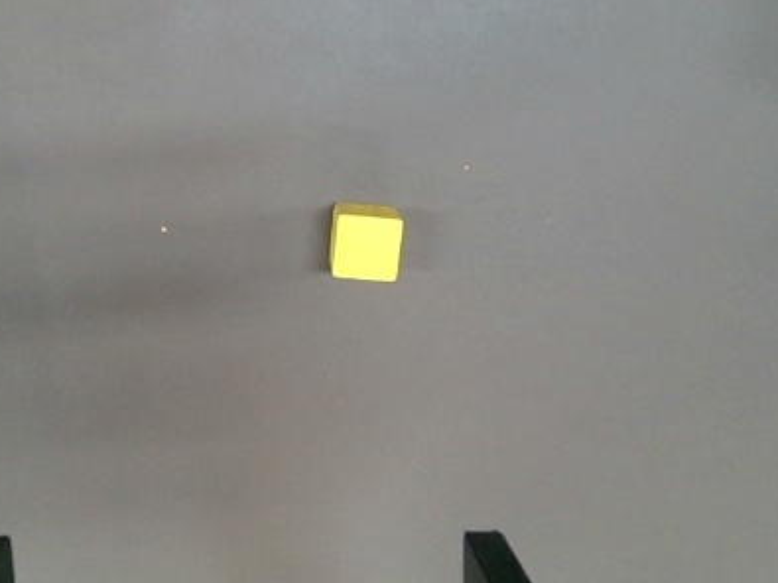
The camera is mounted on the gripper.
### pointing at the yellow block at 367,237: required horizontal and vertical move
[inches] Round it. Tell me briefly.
Just 3 inches right and 1 inch up.

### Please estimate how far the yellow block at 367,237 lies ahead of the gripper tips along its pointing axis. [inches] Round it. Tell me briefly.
16 inches.

